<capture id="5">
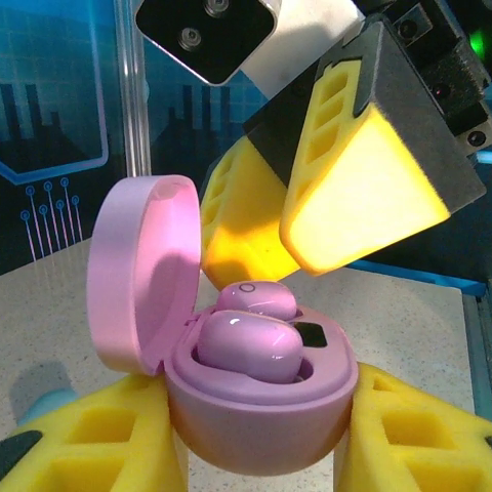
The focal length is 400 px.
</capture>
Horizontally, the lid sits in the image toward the left.
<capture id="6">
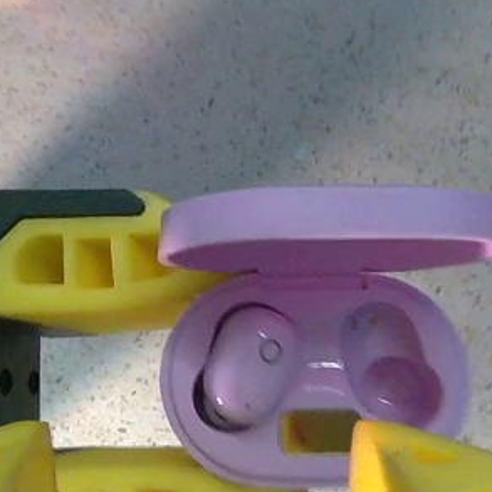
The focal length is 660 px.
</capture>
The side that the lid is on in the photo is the right.
